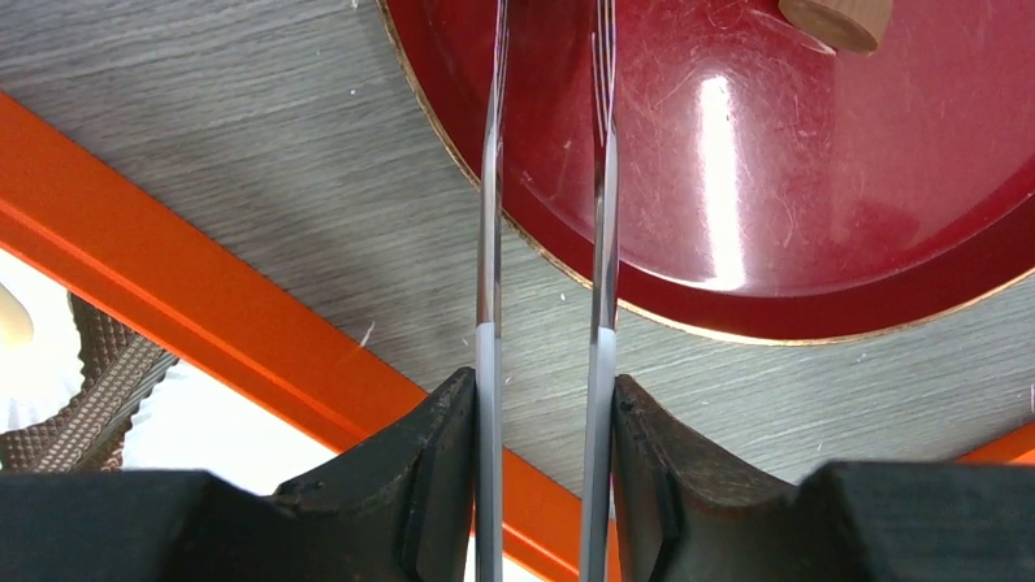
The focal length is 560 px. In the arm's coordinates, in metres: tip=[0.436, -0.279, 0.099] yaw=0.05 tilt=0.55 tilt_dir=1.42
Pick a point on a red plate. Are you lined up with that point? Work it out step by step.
Red plate: pixel (856, 187)
Where the gripper would land: (521, 296)
Gap right in the image ≈ 0.129 m
Gap up in the image ≈ 0.041 m
Image right, in the arm's axes = (cos(yaw), sin(yaw)) = (cos(0.05), sin(0.05)) = (0.999, 0.050)
Image up, in the arm's axes = (-sin(yaw), cos(yaw)) = (-0.050, 0.999)
Move = gap right * image right + gap up * image up = 0.129 * (0.999, 0.050) + 0.041 * (-0.050, 0.999) = (0.127, 0.047) m
New position = tip + move = (0.436, -0.279) + (0.127, 0.047) = (0.563, -0.232) m
Distance to move = sqrt(0.127^2 + 0.047^2) = 0.135 m
Lined up (within 0.02 m)? 0.135 >= 0.02, so no
